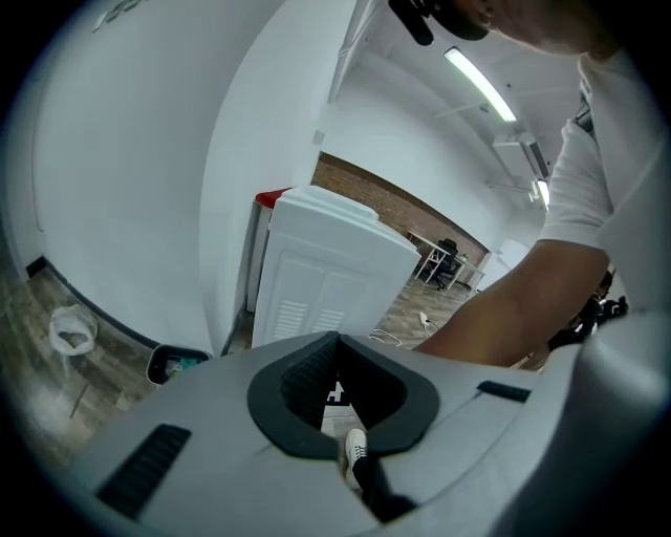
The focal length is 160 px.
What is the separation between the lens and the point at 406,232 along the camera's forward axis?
3133 millimetres

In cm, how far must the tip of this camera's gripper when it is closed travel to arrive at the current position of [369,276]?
19.1

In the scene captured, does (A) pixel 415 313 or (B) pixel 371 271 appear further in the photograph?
(A) pixel 415 313

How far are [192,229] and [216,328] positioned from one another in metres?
0.428

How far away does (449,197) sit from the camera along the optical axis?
9.004ft

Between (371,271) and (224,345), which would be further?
(224,345)

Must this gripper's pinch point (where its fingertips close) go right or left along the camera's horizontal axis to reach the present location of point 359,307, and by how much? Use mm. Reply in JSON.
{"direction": "right", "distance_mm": 41}

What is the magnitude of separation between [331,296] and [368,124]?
2933 mm

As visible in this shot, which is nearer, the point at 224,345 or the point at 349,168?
the point at 224,345

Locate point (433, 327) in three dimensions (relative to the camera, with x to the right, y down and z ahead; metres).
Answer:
(1.165, 0.734, 1.646)

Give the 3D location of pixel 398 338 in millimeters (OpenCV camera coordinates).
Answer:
(572, 652, 1308)

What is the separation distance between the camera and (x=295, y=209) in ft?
0.722

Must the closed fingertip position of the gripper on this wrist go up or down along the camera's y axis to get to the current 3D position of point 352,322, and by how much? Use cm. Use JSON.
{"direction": "down", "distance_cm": 7.4}

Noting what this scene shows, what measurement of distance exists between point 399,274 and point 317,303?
172 mm

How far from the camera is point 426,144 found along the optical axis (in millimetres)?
2205

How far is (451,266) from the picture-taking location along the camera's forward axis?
115.46 inches

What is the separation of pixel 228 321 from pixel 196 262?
1.495ft

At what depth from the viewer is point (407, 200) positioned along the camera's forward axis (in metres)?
2.803

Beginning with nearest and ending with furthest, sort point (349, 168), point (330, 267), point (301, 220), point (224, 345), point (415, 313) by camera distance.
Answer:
point (301, 220) → point (330, 267) → point (224, 345) → point (415, 313) → point (349, 168)

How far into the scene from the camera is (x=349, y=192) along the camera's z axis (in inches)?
104.05

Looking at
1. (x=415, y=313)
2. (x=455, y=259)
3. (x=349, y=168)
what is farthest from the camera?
(x=455, y=259)

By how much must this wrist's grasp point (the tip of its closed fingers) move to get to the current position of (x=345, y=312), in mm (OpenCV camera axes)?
(13, 44, 218)

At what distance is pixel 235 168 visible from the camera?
35.6 centimetres

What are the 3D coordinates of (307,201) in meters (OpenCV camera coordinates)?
(-0.045, -0.103, 0.242)

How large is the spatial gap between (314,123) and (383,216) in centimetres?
200.9

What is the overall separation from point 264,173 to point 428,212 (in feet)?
10.895

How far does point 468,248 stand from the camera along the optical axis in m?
3.528
